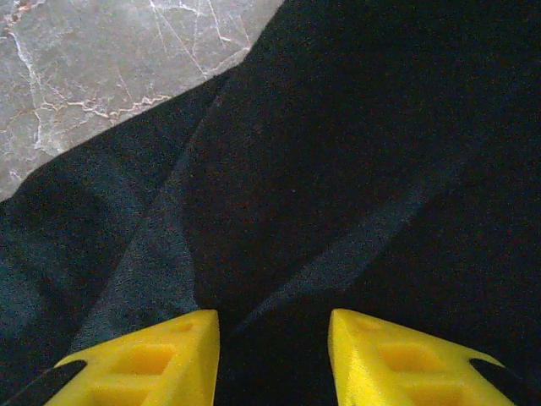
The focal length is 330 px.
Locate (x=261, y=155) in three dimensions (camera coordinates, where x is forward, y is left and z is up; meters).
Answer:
(0.083, 0.003, 0.011)

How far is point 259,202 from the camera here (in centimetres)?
8.5

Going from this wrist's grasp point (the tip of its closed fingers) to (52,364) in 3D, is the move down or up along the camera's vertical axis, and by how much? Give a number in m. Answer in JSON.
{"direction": "down", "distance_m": 0.019}

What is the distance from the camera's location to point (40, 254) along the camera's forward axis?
103mm

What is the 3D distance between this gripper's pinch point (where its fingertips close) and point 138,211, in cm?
5.3

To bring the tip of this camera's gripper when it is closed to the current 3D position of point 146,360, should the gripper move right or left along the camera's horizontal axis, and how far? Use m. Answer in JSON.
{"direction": "left", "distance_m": 0.028}

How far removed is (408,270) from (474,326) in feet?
0.065

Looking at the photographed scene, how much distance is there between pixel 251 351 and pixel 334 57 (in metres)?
0.079

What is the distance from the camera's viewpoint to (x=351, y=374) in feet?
0.238

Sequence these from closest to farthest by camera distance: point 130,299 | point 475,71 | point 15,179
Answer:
point 475,71 → point 130,299 → point 15,179

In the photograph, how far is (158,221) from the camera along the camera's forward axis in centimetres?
9.2

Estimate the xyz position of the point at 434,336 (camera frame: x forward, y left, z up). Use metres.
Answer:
(0.081, -0.039, -0.033)

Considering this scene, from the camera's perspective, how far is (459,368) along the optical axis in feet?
0.199

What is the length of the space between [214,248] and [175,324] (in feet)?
0.069

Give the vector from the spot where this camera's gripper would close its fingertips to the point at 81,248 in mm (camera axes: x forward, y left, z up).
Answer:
(11, 61, 20)

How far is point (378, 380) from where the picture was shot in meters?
0.058

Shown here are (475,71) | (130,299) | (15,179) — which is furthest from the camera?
(15,179)

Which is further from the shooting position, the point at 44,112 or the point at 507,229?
the point at 44,112

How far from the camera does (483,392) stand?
0.054 meters

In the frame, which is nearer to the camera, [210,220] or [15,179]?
[210,220]

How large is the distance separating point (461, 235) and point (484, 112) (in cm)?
2.9

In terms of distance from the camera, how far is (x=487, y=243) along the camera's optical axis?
7.7 centimetres

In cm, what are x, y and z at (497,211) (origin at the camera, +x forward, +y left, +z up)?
(7.6, -5.2, -0.3)

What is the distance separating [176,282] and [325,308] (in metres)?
0.042

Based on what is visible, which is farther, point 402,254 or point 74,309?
point 74,309

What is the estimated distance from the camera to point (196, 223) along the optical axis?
89mm

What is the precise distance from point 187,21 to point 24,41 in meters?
0.062
